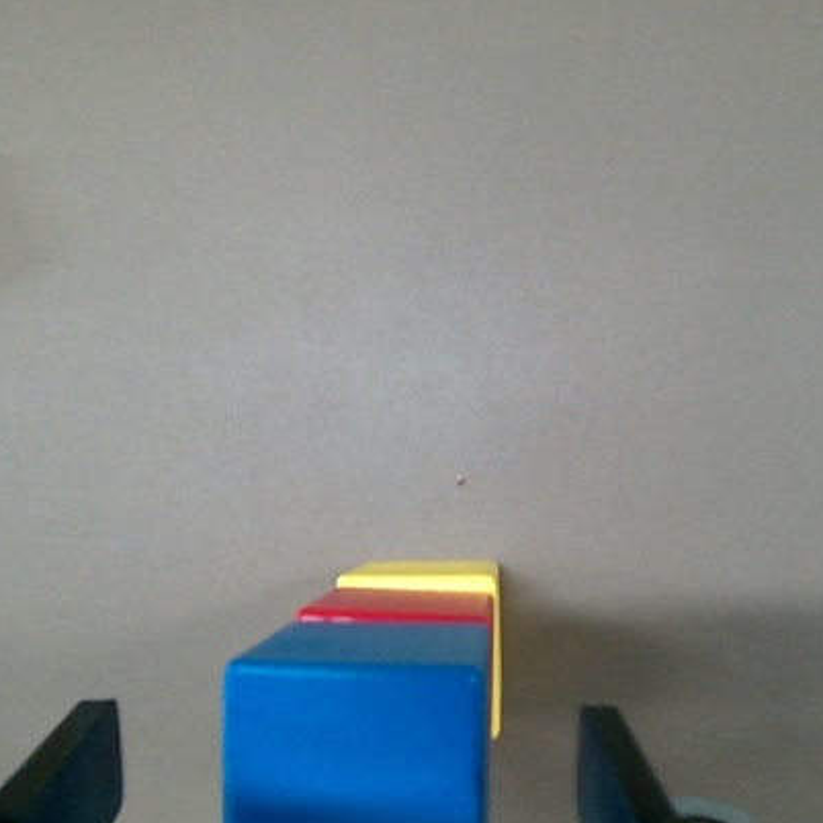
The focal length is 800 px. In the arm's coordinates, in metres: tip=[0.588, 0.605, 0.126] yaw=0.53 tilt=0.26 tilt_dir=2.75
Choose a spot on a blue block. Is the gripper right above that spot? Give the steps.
Blue block: at (357, 723)
Going straight down, the gripper lands at: (358, 727)
Offset right in the image ≈ 0.007 m
Offset up in the image ≈ 0.008 m
Image right, in the arm's axes = (cos(yaw), sin(yaw)) = (cos(0.53), sin(0.53)) = (0.863, 0.506)
Image up, in the arm's axes = (-sin(yaw), cos(yaw)) = (-0.506, 0.863)
Move = offset right · image right + offset up · image up = 0.007 · (0.863, 0.506) + 0.008 · (-0.506, 0.863) = (0.002, 0.010) m
Target = tip + move = (0.588, 0.605) + (0.002, 0.010) = (0.590, 0.615) m
Distance to move = √(0.002² + 0.010²) = 0.010 m
Lined up (within 0.02 m)? 0.010 < 0.02, so yes
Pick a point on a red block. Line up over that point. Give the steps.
Red block: at (344, 604)
Going straight down, the gripper lands at: (358, 727)
Offset right in the image ≈ -0.009 m
Offset up in the image ≈ 0.022 m
Image right, in the arm's axes = (cos(yaw), sin(yaw)) = (cos(0.53), sin(0.53)) = (0.863, 0.506)
Image up, in the arm's axes = (-sin(yaw), cos(yaw)) = (-0.506, 0.863)
Move = offset right · image right + offset up · image up = -0.009 · (0.863, 0.506) + 0.022 · (-0.506, 0.863) = (-0.019, 0.014) m
Target = tip + move = (0.588, 0.605) + (-0.019, 0.014) = (0.569, 0.619) m
Distance to move = √((-0.019)² + 0.014²) = 0.024 m
Lined up to begin with (within 0.02 m)? 0.024 ≥ 0.02, so no
